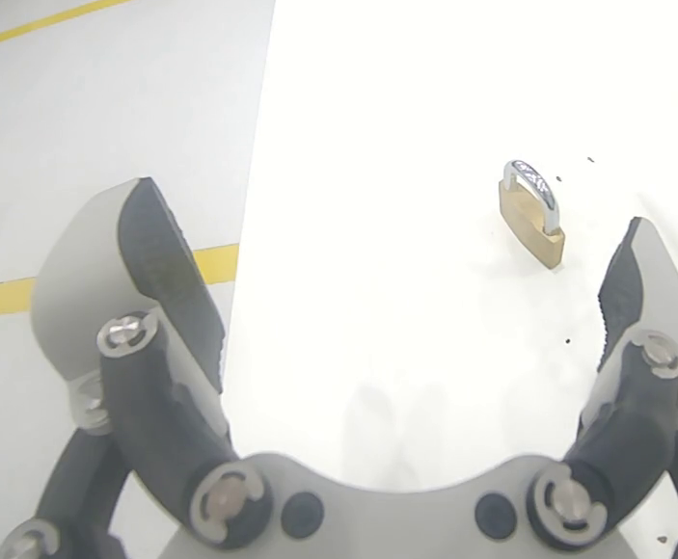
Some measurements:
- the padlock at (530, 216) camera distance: 0.208 metres.
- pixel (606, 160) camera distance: 0.236 metres.
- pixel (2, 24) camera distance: 2.186 metres.
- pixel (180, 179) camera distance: 1.303 metres.
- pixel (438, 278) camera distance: 0.243 metres.
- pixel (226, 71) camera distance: 1.449 metres.
